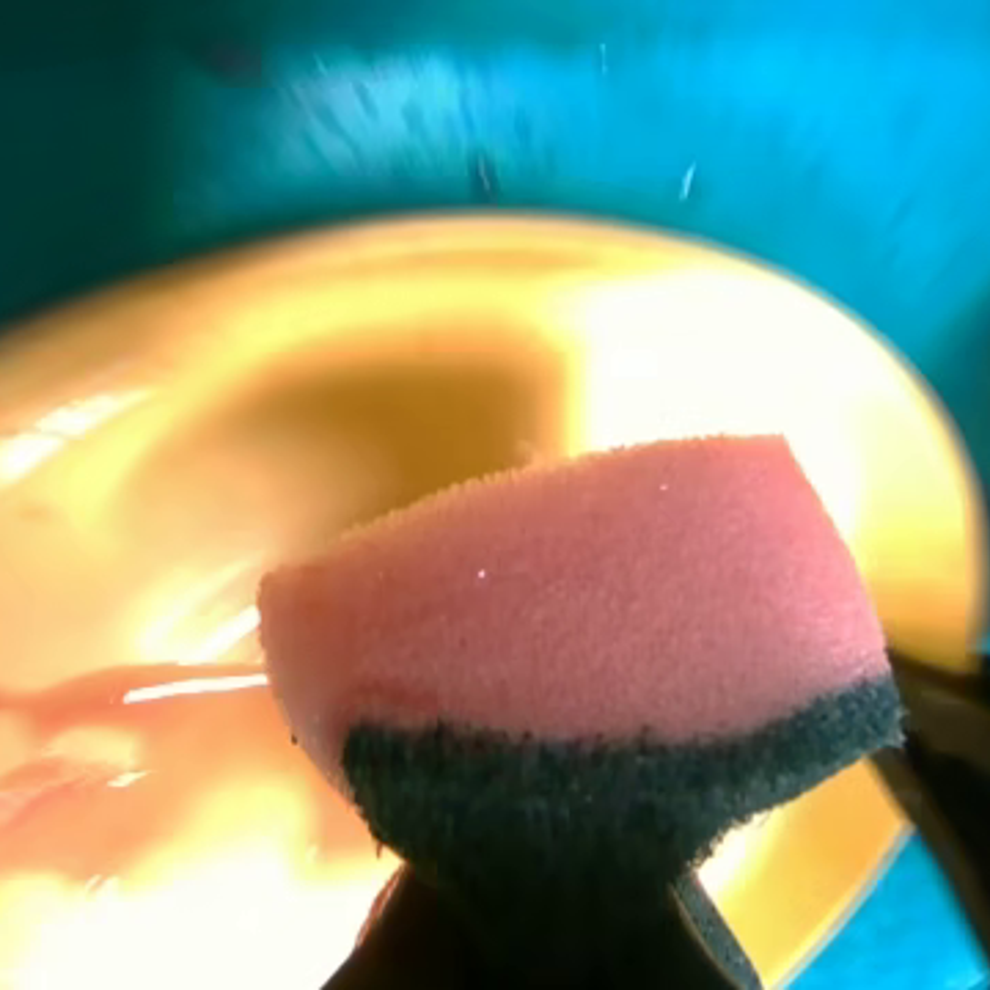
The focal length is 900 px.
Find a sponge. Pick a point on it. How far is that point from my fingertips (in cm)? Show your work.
Where the fingertips would meet: pixel (518, 813), depth ≈ 9.5 cm
Sponge: pixel (576, 650), depth ≈ 6.8 cm
Ahead = object depth − fingertip depth = 6.8 − 9.5 = -2.7 cm
Right of the fingertips ≈ 0.5 cm
Down from the fingertips ≈ -2.2 cm
Total distance = √(ahead² + right² + down²) = √((-2.7)² + 0.5² + (-2.2)²) = 3.5 cm
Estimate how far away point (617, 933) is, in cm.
6.1
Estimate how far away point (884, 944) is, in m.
0.238
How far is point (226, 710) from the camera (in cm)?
12.4
